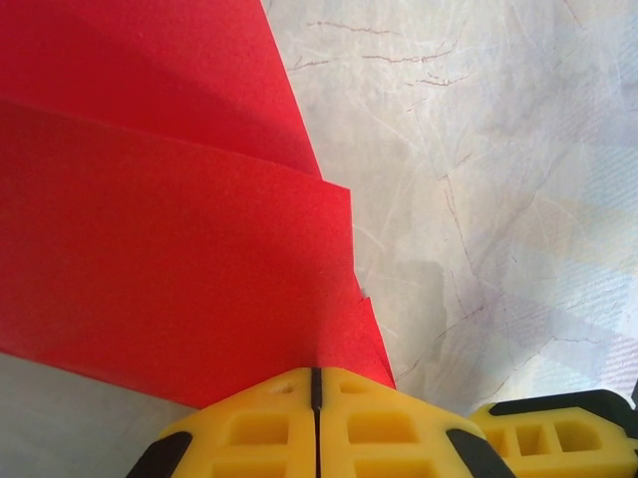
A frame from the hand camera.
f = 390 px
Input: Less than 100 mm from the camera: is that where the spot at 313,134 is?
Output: yes
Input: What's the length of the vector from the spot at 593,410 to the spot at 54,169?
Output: Around 148 mm, point to point.
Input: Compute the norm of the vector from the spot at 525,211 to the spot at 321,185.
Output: Estimated: 97 mm.
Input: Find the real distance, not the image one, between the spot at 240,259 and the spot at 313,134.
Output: Straight line: 28 mm.
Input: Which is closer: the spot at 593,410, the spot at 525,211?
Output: The spot at 593,410.
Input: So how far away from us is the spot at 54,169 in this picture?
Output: 51 mm.
